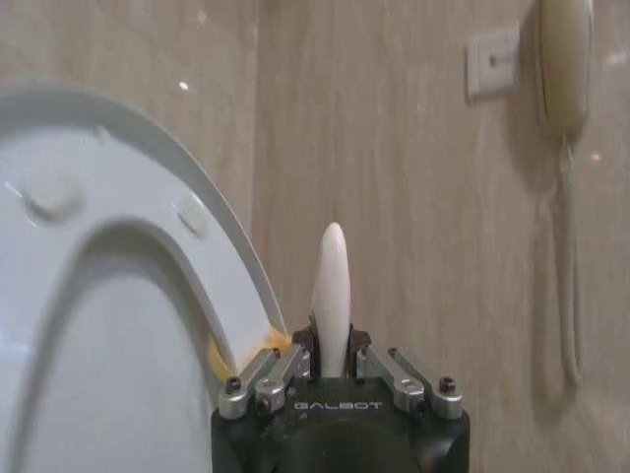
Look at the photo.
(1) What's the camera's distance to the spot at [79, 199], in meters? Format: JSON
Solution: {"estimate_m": 0.256}
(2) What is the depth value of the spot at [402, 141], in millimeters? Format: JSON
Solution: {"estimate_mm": 711}
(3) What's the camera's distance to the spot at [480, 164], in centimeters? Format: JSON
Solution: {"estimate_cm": 62.9}
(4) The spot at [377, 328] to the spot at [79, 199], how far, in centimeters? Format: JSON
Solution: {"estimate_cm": 58.3}
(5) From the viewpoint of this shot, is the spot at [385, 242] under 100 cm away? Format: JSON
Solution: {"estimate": true}
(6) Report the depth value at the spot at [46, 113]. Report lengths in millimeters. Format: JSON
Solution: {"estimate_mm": 260}
